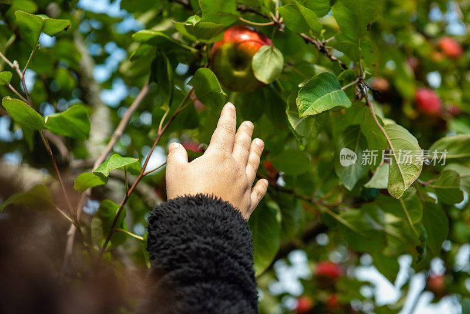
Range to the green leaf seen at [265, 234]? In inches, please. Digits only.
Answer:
25.3
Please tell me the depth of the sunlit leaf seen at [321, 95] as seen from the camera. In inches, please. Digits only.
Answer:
19.3
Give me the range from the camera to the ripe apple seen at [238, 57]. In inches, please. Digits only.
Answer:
23.1
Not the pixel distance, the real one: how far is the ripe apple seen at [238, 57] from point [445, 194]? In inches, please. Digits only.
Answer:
10.7
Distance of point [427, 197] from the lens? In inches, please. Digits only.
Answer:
23.3
